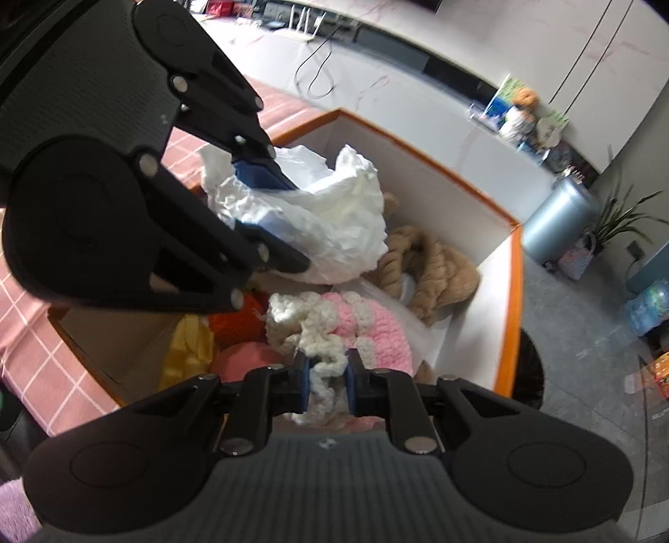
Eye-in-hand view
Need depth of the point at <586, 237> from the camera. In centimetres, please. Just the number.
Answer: 112.0
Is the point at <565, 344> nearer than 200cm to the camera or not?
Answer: Yes
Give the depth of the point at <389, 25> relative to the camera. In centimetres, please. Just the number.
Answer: 112.0
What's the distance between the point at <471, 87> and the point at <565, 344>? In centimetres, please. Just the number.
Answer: 124.7
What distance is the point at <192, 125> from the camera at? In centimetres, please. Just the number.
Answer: 12.6
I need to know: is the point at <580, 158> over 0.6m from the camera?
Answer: Yes
